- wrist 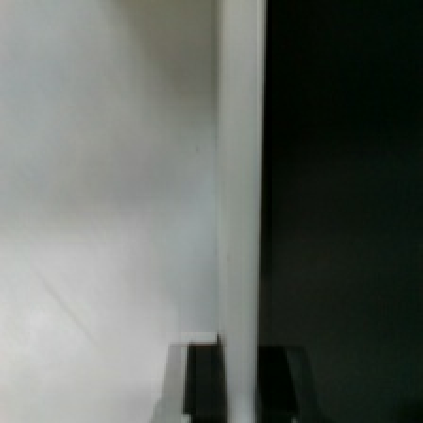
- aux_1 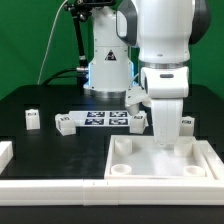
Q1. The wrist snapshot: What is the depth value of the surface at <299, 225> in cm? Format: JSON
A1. {"answer_cm": 9.8}

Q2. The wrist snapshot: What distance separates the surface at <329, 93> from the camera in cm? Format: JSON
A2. {"answer_cm": 9.0}

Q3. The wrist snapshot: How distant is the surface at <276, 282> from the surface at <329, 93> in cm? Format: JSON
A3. {"answer_cm": 3.8}

